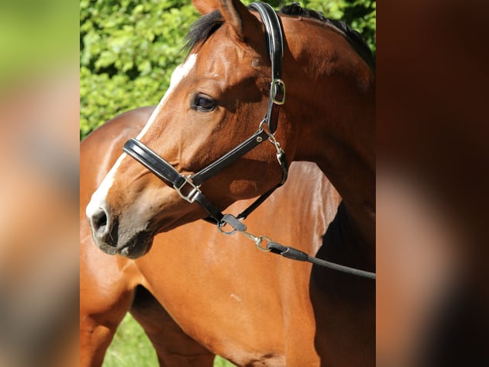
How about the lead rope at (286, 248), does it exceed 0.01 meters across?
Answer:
Yes.
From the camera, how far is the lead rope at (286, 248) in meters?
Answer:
2.22 meters.
